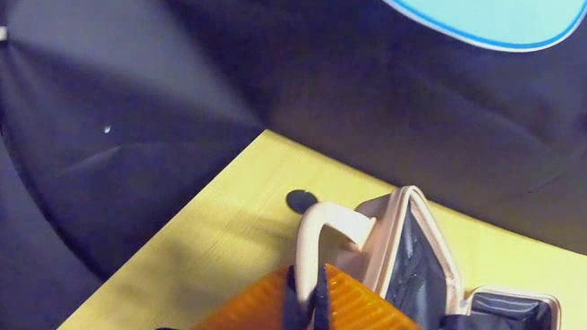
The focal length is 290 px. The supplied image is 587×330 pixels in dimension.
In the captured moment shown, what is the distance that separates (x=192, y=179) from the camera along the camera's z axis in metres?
0.517

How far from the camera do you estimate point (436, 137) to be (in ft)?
1.257

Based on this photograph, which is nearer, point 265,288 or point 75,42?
point 265,288

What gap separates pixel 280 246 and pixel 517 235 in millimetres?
529

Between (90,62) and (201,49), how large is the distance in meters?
0.179

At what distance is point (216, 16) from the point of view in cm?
33.5

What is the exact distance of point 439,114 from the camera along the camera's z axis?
34.9cm

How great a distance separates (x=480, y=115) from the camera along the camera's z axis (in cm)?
32.4

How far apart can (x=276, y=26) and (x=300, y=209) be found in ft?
0.982

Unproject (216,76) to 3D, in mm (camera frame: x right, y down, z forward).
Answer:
(-122, -155, 419)

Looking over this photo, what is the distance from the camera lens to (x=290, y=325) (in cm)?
9.4

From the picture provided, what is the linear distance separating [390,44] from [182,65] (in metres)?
0.301

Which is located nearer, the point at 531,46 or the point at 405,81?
the point at 531,46

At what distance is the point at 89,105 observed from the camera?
1.200ft

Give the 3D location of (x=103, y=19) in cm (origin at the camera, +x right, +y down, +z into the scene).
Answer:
(-28.0, -22.4, 29.3)

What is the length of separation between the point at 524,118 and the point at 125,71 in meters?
0.585

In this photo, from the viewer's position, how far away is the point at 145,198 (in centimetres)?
48.4

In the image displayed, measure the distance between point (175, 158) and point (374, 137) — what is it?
357 millimetres

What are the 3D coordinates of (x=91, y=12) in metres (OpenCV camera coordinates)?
(-0.295, -0.233, 0.276)

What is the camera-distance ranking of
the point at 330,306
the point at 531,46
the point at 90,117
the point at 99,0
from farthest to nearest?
the point at 90,117
the point at 99,0
the point at 531,46
the point at 330,306

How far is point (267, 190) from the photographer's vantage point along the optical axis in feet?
1.475

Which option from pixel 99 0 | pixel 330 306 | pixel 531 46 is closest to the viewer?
pixel 330 306

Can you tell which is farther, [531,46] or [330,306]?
[531,46]
